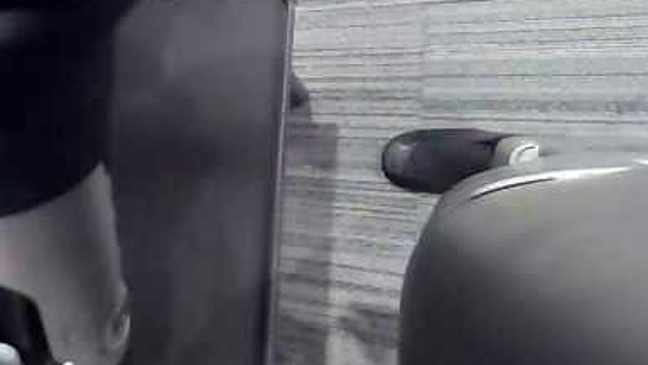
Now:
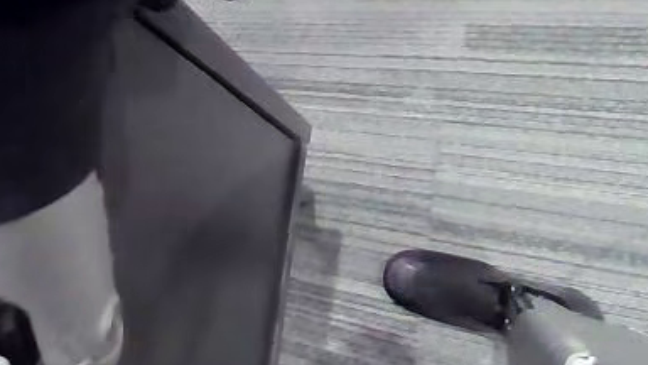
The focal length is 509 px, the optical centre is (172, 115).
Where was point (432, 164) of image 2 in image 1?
[421, 47]
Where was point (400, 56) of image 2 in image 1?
out of view
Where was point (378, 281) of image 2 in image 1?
[377, 166]
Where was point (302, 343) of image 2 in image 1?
[308, 234]
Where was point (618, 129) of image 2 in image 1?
out of view
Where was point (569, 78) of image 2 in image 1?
out of view
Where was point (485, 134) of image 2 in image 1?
[469, 9]
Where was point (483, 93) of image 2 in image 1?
out of view
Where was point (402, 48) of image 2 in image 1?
out of view
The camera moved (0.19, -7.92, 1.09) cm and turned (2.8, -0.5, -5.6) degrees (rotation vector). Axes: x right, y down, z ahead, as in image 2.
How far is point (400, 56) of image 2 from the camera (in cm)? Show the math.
Match in image 1: out of view, so can't triangulate
Estimated depth ≈ 61.9 cm
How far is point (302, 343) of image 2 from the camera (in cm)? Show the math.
Match in image 1: (308, 234)
Lens distortion: small
Without the rotation = (308, 234) rotated by (-2.8, 0.5, 5.6) degrees = (301, 274)
Disparity in y = 274 - 343 = -69 px
Pixels from centre = 274 - 115 = 159 px
Depth = (focal length · move down - pixels from centre · move ahead) / disparity = (509 · (-7.92) - 159 · 1.09) / (-69) = (-4031.28 - 173.31) / (-69) = -4204.59 / (-69) = 60.9 cm
